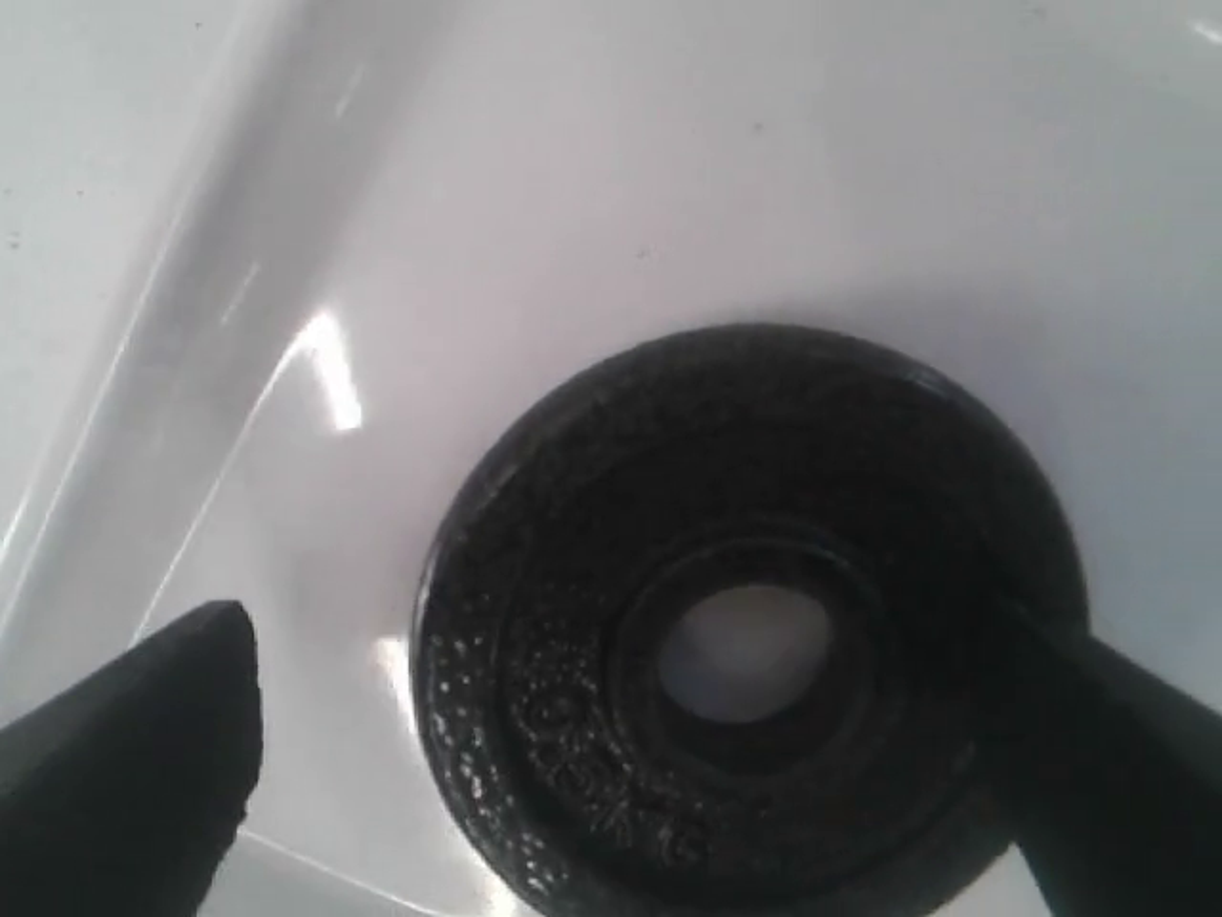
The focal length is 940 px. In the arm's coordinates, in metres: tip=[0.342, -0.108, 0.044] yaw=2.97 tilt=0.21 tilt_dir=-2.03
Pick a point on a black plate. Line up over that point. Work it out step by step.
Black plate: at (575, 633)
Spot straight below the gripper: (617, 643)
Error right in the picture ≈ -0.006 m
Error up in the picture ≈ 0.001 m
Picture right, in the arm's axes = (cos(yaw), sin(yaw)) = (cos(2.97), sin(2.97)) = (-0.985, 0.171)
Picture up, in the arm's axes = (-sin(yaw), cos(yaw)) = (-0.171, -0.985)
Move = error right × picture right + error up × picture up = -0.006 × (-0.985, 0.171) + 0.001 × (-0.171, -0.985) = (0.006, -0.002) m
Target = tip + move = (0.342, -0.108) + (0.006, -0.002) = (0.348, -0.110) m
Length of the move = √(0.006² + (-0.002)²) = 0.006 m
Already lined up (within 0.02 m)? 0.006 < 0.02, so yes
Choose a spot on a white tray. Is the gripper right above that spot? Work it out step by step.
White tray: at (575, 191)
Spot straight below the gripper: (617, 643)
Error right in the picture ≈ -0.005 m
Error up in the picture ≈ 0.061 m
Picture right, in the arm's axes = (cos(yaw), sin(yaw)) = (cos(2.97), sin(2.97)) = (-0.985, 0.171)
Picture up, in the arm's axes = (-sin(yaw), cos(yaw)) = (-0.171, -0.985)
Move = error right × picture right + error up × picture up = -0.005 × (-0.985, 0.171) + 0.061 × (-0.171, -0.985) = (-0.006, -0.061) m
Target = tip + move = (0.342, -0.108) + (-0.006, -0.061) = (0.336, -0.169) m
Length of the move = √((-0.006)² + (-0.061)²) = 0.061 m
Lined up (within 0.02 m)? 0.061 ≥ 0.02, so no
